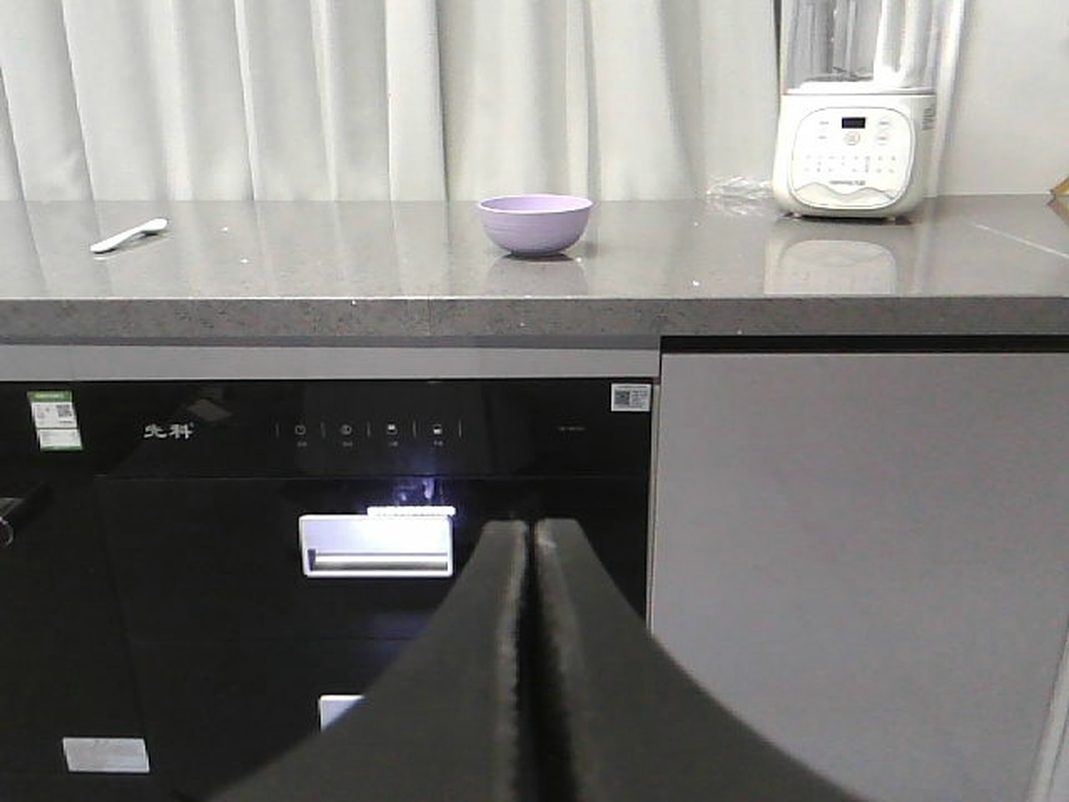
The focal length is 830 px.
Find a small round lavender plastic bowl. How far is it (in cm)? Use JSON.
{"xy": [525, 224], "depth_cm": 91.2}
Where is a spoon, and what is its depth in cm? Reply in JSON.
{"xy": [142, 233], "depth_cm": 108.8}
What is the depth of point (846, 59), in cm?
118.3
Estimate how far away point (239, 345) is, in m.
0.823
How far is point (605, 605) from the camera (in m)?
0.092
